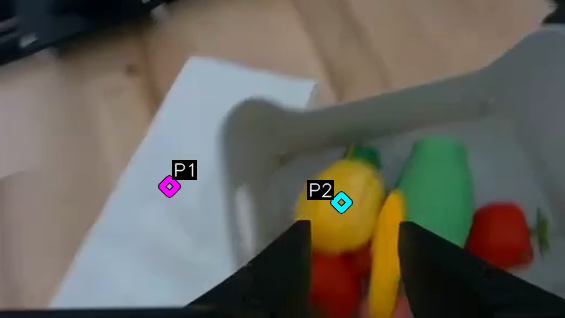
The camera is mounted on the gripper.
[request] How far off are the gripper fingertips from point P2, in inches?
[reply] Approximately 3.1 in.
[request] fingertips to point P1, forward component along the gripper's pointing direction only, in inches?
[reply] Approximately 5.4 in.
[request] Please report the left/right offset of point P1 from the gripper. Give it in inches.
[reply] 4.7 in left.
